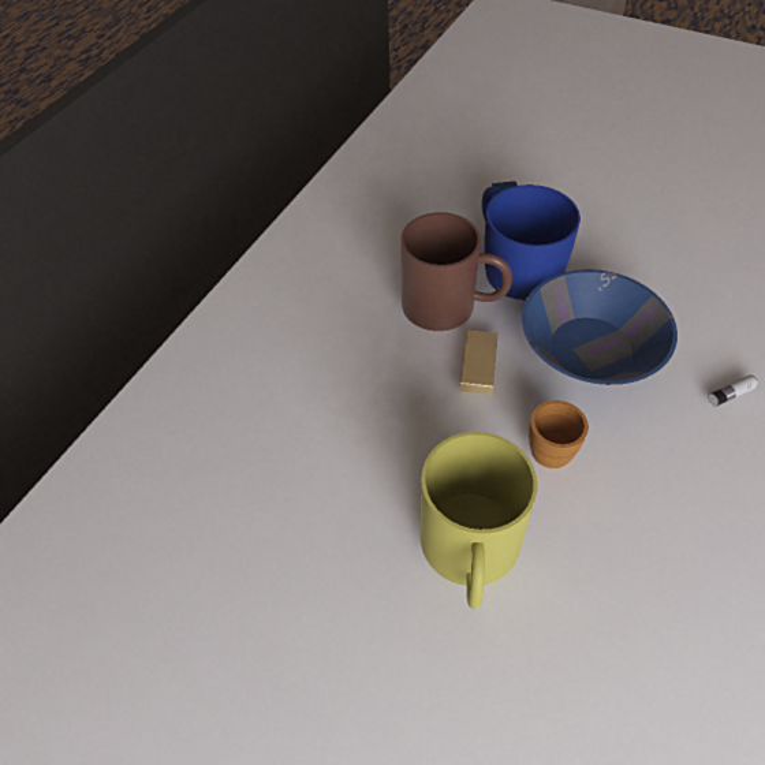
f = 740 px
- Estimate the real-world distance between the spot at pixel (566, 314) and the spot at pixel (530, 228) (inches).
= 5
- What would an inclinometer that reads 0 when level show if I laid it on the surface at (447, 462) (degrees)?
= 90
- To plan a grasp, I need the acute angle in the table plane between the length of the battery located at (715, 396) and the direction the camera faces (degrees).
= 66
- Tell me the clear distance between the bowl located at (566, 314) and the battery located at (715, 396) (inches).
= 2
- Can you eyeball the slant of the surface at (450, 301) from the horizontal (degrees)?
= 90
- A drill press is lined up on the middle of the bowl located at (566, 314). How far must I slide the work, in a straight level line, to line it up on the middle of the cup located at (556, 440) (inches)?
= 5
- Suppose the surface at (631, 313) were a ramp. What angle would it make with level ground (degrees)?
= 51
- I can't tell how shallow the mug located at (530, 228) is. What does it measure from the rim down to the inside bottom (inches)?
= 3
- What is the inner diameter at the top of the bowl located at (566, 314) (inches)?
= 6
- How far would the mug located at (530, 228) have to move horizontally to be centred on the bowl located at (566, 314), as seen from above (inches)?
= 5
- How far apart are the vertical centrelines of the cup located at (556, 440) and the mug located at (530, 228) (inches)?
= 9
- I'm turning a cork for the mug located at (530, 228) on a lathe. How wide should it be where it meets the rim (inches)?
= 4
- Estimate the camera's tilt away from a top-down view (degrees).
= 37
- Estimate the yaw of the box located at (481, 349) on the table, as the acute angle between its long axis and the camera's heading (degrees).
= 12
